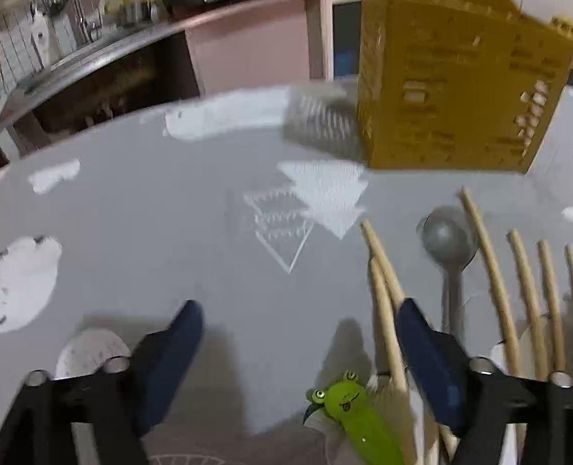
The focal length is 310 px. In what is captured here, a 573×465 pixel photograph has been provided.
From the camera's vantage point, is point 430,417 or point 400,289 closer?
point 430,417

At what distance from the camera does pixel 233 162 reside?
9.03 inches

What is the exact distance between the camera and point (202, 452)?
112 mm

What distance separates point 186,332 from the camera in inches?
3.67

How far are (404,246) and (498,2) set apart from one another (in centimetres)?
22.3

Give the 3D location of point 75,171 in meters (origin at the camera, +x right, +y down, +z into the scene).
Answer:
(-0.211, -0.059, 0.251)

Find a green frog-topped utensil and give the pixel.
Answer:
(360,426)

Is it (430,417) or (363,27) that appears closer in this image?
(430,417)

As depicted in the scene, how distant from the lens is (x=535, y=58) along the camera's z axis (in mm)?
126

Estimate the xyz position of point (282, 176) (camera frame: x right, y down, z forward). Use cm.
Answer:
(-0.3, -4.0, 21.6)

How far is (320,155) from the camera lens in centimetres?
22.9

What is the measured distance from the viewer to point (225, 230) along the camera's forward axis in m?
0.190

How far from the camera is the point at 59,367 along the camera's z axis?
0.135 meters

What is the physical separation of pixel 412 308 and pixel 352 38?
1461 millimetres

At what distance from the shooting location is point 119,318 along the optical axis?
0.514ft

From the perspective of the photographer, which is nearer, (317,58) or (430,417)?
(430,417)

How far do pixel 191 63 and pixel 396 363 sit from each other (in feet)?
3.195

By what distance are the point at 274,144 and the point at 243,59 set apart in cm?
92.4
